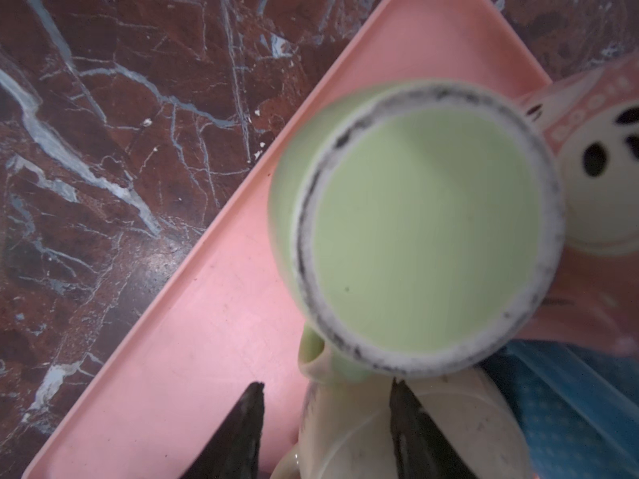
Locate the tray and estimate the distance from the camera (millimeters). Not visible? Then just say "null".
(x=182, y=352), 166 mm
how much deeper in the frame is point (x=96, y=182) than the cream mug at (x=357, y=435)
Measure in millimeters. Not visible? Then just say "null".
approx. 51 mm
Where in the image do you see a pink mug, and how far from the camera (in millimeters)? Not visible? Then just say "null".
(x=622, y=187), 57 mm
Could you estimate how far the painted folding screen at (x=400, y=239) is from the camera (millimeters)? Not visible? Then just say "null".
null
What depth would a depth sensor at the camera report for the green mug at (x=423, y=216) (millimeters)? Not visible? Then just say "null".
approx. 54 mm
